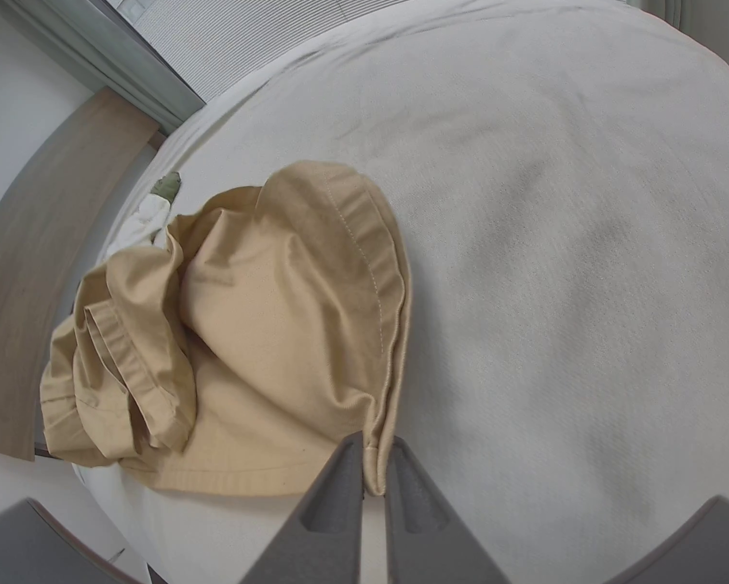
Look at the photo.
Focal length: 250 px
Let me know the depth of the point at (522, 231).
11.5 cm
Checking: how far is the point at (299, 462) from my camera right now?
10.4 cm
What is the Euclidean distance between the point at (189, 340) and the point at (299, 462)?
13.5 cm
